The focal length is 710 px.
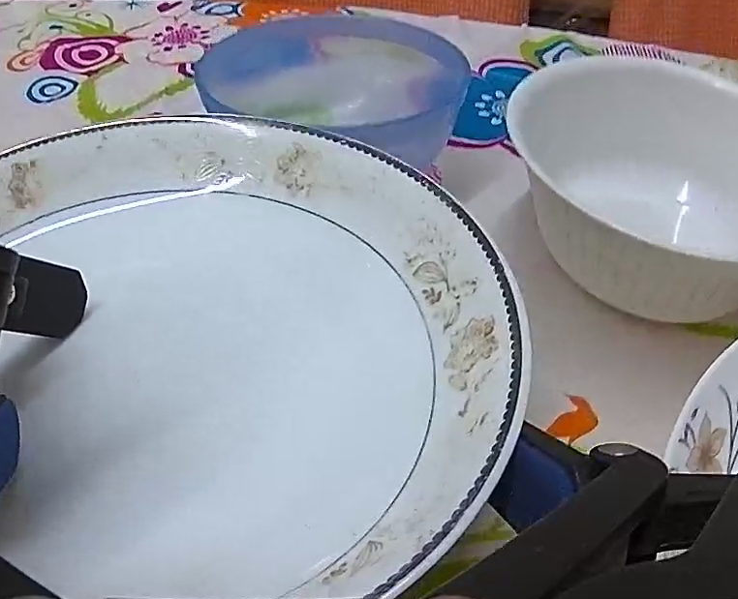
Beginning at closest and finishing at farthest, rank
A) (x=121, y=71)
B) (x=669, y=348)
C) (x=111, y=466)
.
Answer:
(x=111, y=466), (x=669, y=348), (x=121, y=71)

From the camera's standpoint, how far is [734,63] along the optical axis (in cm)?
36.4

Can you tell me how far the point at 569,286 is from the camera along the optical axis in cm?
23.7

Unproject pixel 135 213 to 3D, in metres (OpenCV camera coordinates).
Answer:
(-0.064, -0.023, 0.191)

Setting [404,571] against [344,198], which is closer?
[404,571]

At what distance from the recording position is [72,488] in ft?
0.466

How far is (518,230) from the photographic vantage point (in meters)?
0.257

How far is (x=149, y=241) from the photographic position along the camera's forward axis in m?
0.185

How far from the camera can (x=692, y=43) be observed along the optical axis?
2.382 feet

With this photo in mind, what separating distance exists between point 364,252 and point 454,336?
0.119ft

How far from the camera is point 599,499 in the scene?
0.279ft

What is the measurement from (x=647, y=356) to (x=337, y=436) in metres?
0.115

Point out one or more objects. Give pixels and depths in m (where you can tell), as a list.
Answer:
- blue bowl (334,79)
- white bowl (673,195): 0.266 m

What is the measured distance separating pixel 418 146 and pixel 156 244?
0.310ft

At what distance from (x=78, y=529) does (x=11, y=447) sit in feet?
0.079

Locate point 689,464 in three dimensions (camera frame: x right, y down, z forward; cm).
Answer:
(7.8, 4.0, 15.9)

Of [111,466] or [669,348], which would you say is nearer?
[111,466]

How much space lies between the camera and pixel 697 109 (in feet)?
0.821
